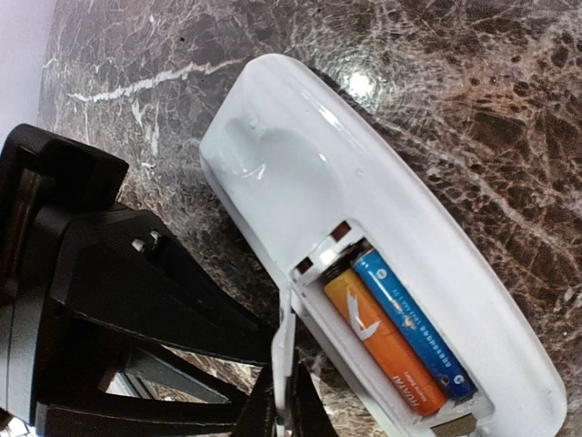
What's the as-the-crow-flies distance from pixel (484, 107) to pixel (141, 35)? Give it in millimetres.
~180mm
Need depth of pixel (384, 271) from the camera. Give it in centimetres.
~6.5cm
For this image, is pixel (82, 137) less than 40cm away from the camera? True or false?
true
